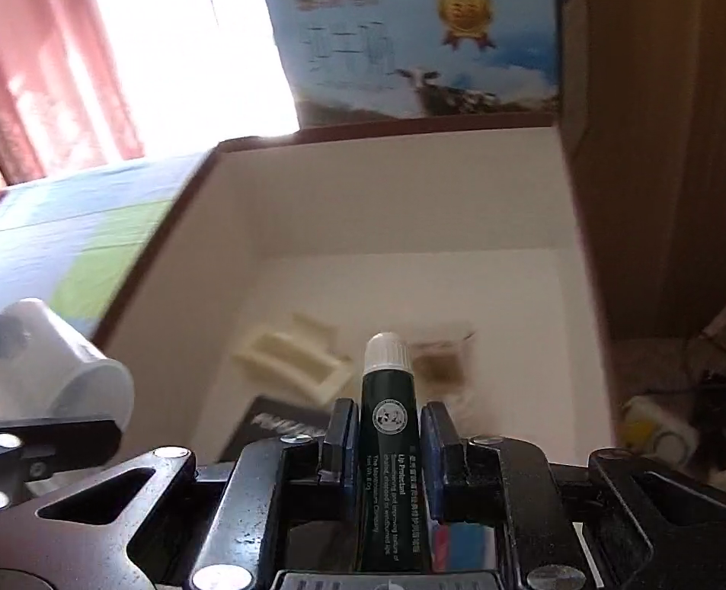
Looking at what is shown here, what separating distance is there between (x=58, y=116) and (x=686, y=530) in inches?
72.55

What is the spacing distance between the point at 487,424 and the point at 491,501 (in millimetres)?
239

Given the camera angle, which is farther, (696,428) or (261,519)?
(696,428)

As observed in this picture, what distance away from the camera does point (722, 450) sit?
0.53 m

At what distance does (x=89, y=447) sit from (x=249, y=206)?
0.29 m

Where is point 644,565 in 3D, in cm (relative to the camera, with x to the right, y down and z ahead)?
(3.3, 3.2, 5.6)

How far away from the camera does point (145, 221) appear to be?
0.57 meters

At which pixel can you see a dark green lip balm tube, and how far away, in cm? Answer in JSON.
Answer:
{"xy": [388, 437], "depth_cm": 11.9}

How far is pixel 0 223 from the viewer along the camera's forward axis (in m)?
0.65

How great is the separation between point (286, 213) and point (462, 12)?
0.671ft

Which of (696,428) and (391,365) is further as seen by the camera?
(696,428)

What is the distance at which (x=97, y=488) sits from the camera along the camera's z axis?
3.03 inches

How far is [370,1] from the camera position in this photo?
425 millimetres

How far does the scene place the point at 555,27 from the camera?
36.6 cm

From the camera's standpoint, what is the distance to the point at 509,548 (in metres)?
0.07

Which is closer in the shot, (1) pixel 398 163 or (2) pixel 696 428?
(1) pixel 398 163

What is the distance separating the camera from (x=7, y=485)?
0.13 meters

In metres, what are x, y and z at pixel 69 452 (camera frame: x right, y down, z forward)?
(-0.095, 0.051, 0.164)
